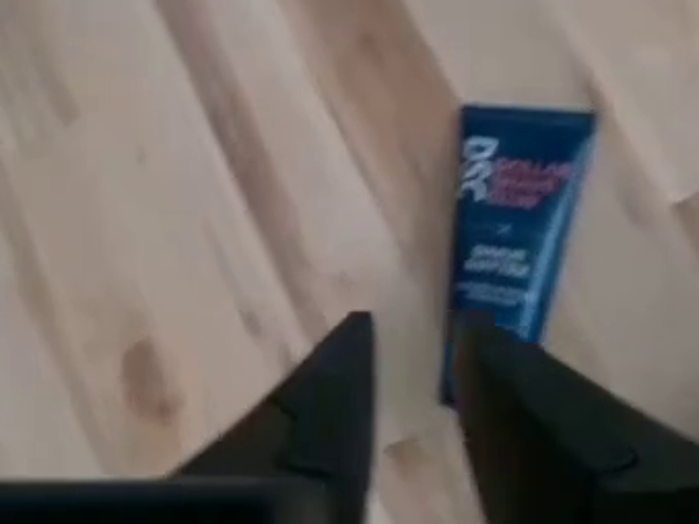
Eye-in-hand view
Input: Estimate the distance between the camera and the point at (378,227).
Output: 24.1cm.
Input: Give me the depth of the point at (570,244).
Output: 22.5cm.
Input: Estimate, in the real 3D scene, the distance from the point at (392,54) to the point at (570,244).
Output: 9.3cm.
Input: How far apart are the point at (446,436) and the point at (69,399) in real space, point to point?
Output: 14.7cm.
